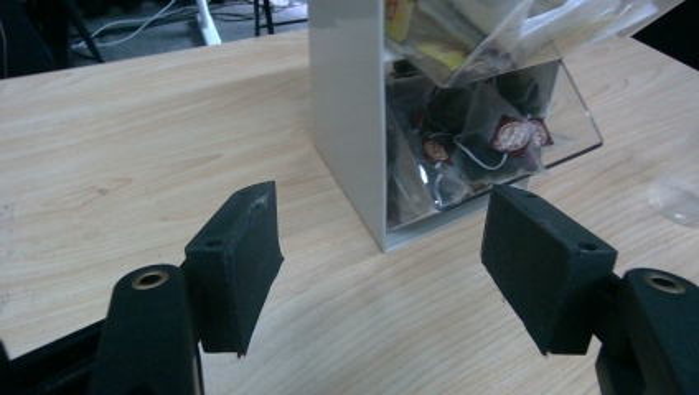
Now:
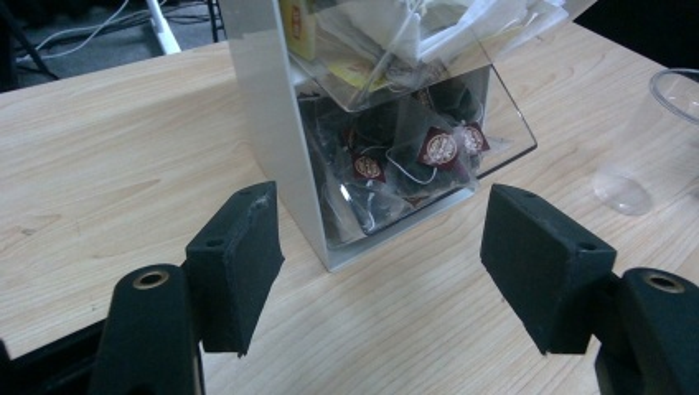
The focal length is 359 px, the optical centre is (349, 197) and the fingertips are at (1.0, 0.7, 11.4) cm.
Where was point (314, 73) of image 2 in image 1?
[404, 52]
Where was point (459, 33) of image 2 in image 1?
[564, 15]
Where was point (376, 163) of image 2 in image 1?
[444, 148]
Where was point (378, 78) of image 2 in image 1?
[478, 54]
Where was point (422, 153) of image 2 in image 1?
[494, 139]
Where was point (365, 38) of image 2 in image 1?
[463, 20]
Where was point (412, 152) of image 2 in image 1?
[481, 139]
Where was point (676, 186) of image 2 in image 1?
out of view
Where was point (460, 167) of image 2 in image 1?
[529, 156]
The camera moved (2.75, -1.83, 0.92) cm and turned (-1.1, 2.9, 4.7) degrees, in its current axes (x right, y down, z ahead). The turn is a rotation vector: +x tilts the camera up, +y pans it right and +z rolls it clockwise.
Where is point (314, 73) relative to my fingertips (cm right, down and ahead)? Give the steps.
Same point in image 1: (404, 52)
Lens distortion: small
Without the rotation = (404, 52) rotated by (1.1, -2.9, -4.7) degrees = (374, 41)
Shift in x = 374 - 314 = 60 px
Pixels from centre = 374 - 349 = 25 px
Depth = (focal length · move right - pixels from centre · move ahead) / shift = (359 · 2.75 - 25 · 0.92) / 60 = (987.25 - 23) / 60 = 964.25 / 60 = 16.1 cm
Right of the camera = (x - centre x) · depth / focal length = (314 - 349) · 16.1 / 359 = -1.6 cm
Down from the camera = (y - centre y) · depth / focal length = (73 - 197) · 16.1 / 359 = -5.6 cm
Offset = (right, down, depth) - fingertips = (-1.6, -5.6, 16.1) - (1.0, 0.7, 11.4) = (-2.6, -6.3, 4.7) cm
Between the fingers? no
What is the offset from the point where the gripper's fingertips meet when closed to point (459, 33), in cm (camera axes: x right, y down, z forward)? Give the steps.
Same point in image 1: (564, 15)
Lens distortion: small
Without the rotation = (564, 15) rotated by (1.1, -2.9, -4.7) degrees = (527, -5)
Shift in x = 527 - 459 = 68 px
Pixels from centre = 527 - 349 = 178 px
Depth = (focal length · move right - pixels from centre · move ahead) / shift = (359 · 2.75 - 178 · 0.92) / 68 = (987.25 - 163.76) / 68 = 823.49 / 68 = 12.1 cm
Right of the camera = (x - centre x) · depth / focal length = (459 - 349) · 12.1 / 359 = 3.7 cm
Down from the camera = (y - centre y) · depth / focal length = (33 - 197) · 12.1 / 359 = -5.5 cm
Offset = (right, down, depth) - fingertips = (3.7, -5.5, 12.1) - (1.0, 0.7, 11.4) = (2.7, -6.2, 0.7) cm
Between the fingers? no
